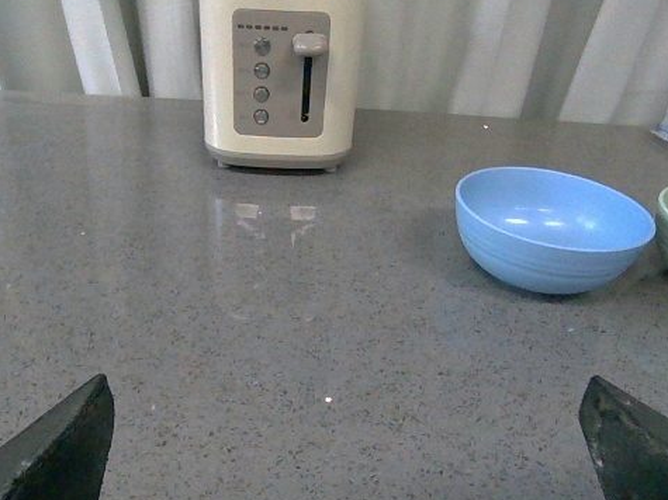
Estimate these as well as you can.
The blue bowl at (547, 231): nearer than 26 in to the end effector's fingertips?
Yes

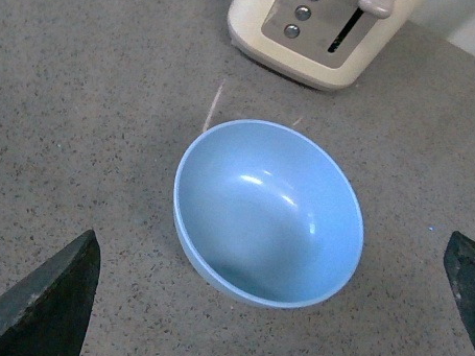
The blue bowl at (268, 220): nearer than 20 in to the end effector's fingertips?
Yes

